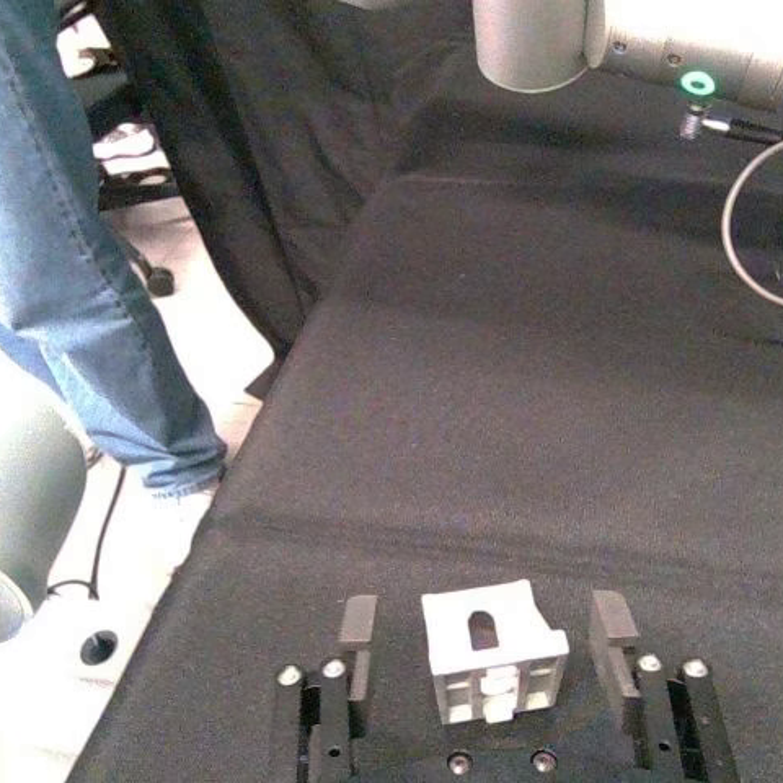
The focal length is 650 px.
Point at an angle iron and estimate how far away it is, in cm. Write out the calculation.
Pixel: (488, 651)
Edges: (429, 663), (568, 642)
Size in pixels = √((568 - 429)² + (663 - 642)²) = 141 px
Real size ≈ 3.5 cm
Depth = focal length · real size / size in pixels = 650 · 3.5 / 141 = 16.1 cm
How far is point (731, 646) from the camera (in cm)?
19.9
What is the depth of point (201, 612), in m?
0.214
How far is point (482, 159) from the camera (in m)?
0.430
